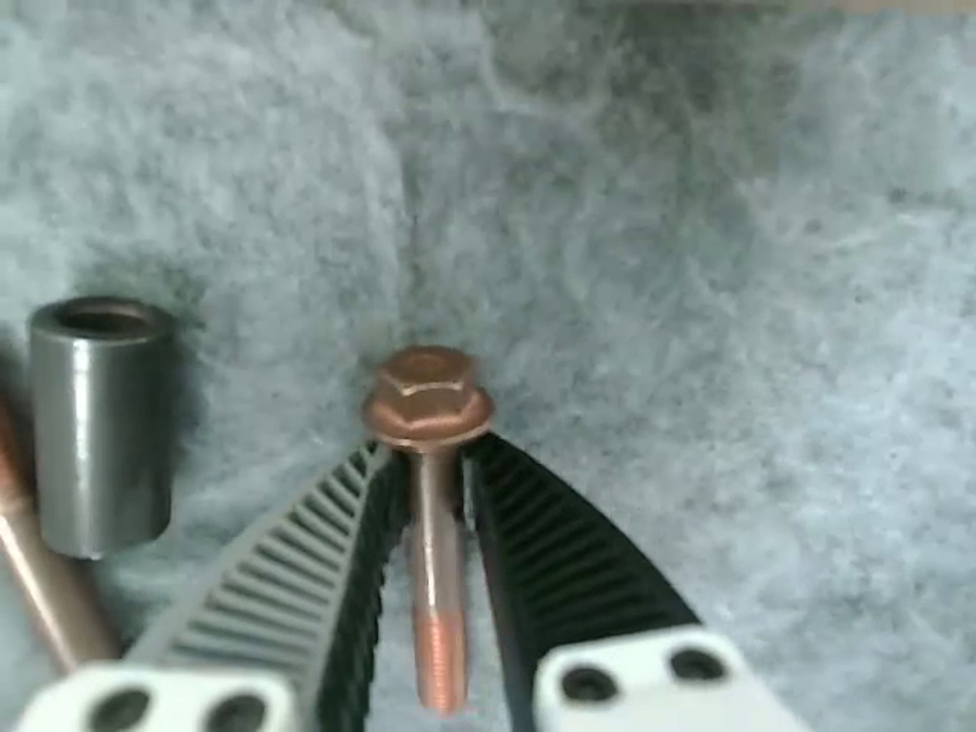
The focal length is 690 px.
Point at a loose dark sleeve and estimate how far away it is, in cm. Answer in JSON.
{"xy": [99, 420], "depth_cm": 10.6}
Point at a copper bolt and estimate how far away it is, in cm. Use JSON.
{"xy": [429, 403], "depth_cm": 10.9}
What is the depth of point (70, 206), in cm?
10.4
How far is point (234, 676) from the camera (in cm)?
7.4
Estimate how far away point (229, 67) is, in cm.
10.0
